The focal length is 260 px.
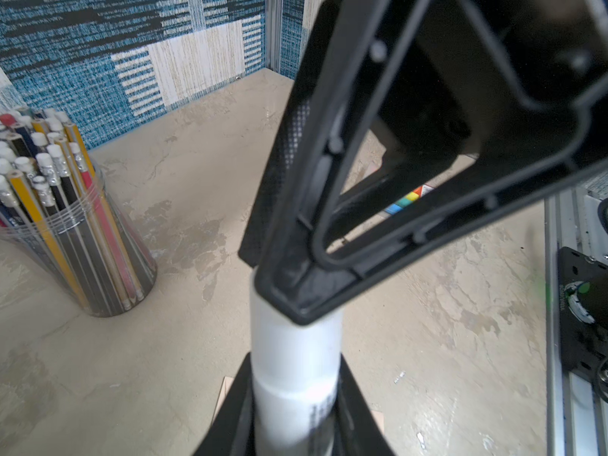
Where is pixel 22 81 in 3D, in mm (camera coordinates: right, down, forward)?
(-401, -195, 343)

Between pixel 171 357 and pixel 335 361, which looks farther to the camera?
pixel 171 357

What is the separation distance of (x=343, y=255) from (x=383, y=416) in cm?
27.4

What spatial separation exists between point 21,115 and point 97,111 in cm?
34.9

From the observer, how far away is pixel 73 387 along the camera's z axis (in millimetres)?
237

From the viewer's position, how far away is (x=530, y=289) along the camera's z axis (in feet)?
1.229

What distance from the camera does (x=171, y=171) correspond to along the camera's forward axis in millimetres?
416

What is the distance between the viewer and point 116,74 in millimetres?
437

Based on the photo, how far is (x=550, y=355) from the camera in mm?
322

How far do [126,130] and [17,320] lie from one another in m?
0.364

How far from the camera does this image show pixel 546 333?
13.31 inches

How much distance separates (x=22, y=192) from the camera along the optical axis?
15.0 cm

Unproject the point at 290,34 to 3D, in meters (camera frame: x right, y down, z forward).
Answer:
(-0.036, -0.487, 0.673)

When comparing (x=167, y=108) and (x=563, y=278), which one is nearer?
(x=563, y=278)

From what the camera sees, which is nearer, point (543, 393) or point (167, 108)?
point (543, 393)

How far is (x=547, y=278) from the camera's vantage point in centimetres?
39.0

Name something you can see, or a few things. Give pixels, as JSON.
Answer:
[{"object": "white tube", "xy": [296, 355]}]

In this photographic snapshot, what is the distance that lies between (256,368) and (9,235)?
217mm
